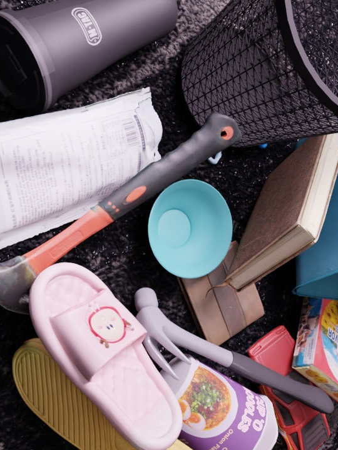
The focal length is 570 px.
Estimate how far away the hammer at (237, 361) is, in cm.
71.7
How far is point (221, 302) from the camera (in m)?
0.756
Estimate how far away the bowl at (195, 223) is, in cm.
72.4
